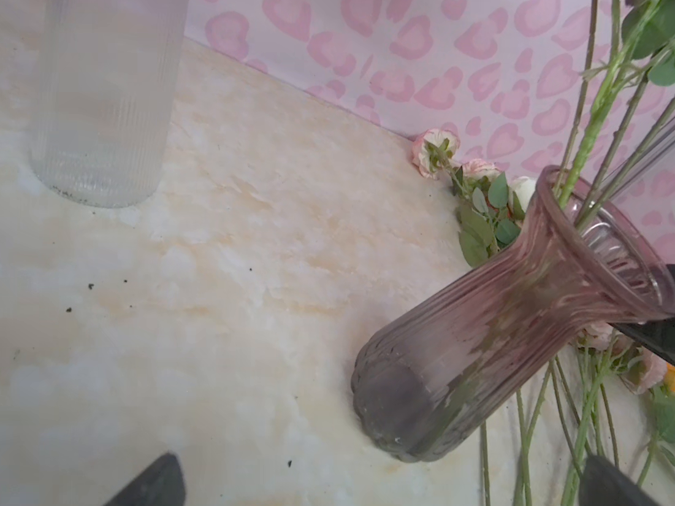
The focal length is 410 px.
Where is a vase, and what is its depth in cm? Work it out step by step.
Location: (460, 352)
Edges: (392, 454), (630, 223)
Size in pixels = sqrt((630 - 392)^2 + (454 - 223)^2) = 332 px
Physical size: about 22.1 cm
Depth = focal length * physical size / size in pixels = 410 * 22.1 / 332 = 27.3 cm
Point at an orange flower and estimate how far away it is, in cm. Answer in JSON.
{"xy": [672, 383], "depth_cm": 58.2}
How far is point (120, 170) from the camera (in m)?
0.30
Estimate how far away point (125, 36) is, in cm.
23.9
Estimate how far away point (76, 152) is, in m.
0.28
